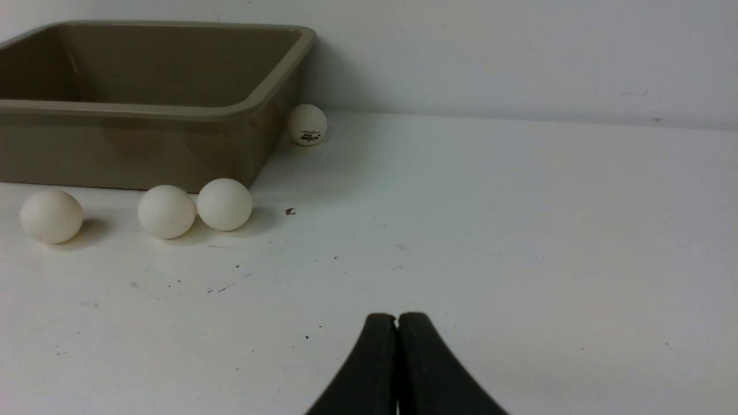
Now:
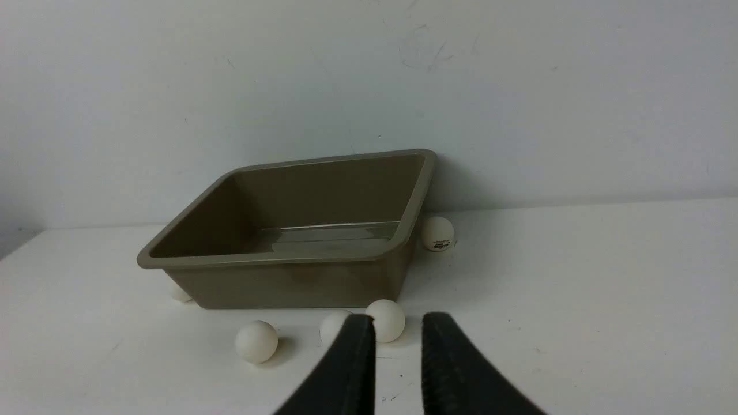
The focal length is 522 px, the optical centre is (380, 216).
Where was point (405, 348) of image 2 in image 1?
[249, 238]
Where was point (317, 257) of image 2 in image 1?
[139, 113]
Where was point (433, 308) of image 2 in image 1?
[291, 199]
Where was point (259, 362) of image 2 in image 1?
[54, 242]
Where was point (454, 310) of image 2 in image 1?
[315, 203]
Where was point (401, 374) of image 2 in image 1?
[240, 264]
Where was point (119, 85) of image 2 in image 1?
out of view
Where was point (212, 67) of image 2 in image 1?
out of view
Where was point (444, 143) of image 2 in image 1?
[325, 27]
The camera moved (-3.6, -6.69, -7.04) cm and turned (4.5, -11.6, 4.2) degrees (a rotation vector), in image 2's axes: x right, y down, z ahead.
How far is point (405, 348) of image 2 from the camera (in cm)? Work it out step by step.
In image 1: (249, 238)
Lens distortion: small
Corrected for the turn = (249, 238) rotated by (-4.5, 11.6, -4.2) degrees = (360, 284)
Parallax in y = 284 - 348 = -64 px
Pixels from centre = 284 - 216 = 68 px
Depth = (focal length * move down - pixels from centre * move ahead) / parallax = (522 * (-6.69) - 68 * (-7.04)) / (-64) = (-3492.18 - (-478.72)) / (-64) = -3013.46 / (-64) = 47.1 cm
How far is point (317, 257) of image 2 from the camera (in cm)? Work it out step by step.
In image 1: (139, 113)
Lens distortion: small
Corrected for the turn = (139, 113) rotated by (-4.5, 11.6, -4.2) degrees = (255, 173)
Parallax in y = 173 - 257 = -84 px
Pixels from centre = 173 - 216 = -43 px
Depth = (focal length * move down - pixels from centre * move ahead) / parallax = (522 * (-6.69) - (-43) * (-7.04)) / (-84) = (-3492.18 - 302.72) / (-84) = -3794.9 / (-84) = 45.2 cm
